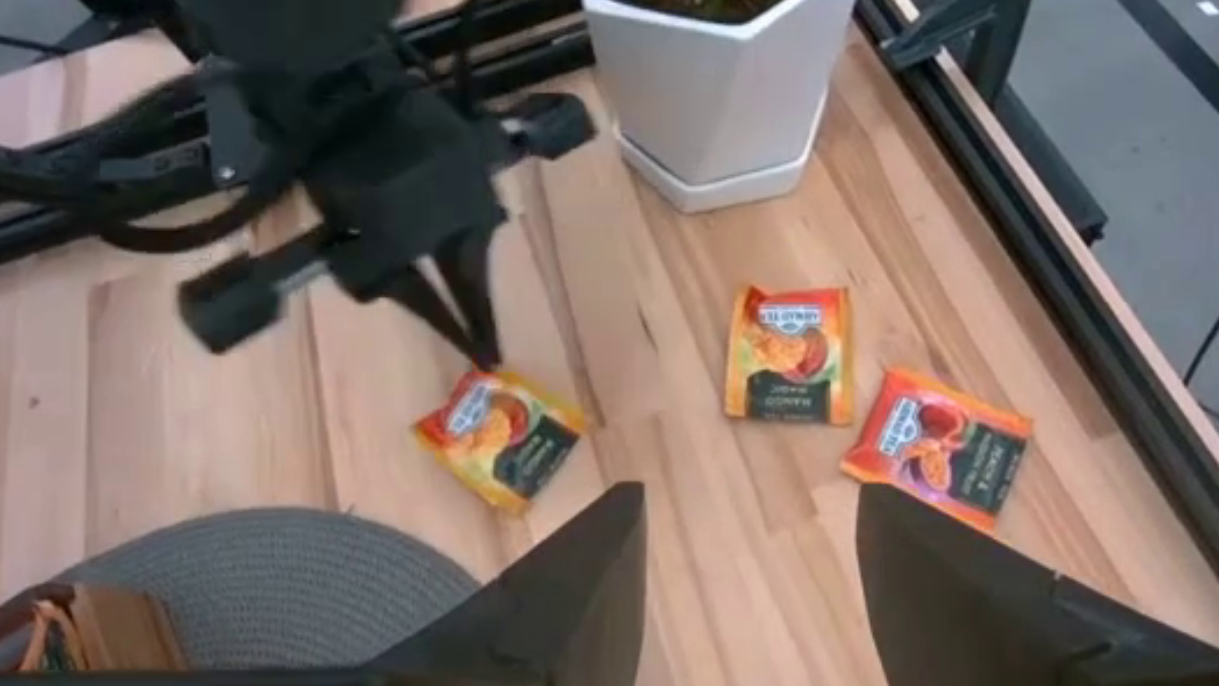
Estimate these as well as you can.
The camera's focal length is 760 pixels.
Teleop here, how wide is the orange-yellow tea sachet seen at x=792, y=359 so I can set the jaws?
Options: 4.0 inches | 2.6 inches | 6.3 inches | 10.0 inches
2.6 inches
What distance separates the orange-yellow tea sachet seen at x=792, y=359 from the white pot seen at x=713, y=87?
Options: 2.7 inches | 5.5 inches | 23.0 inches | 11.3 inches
5.5 inches
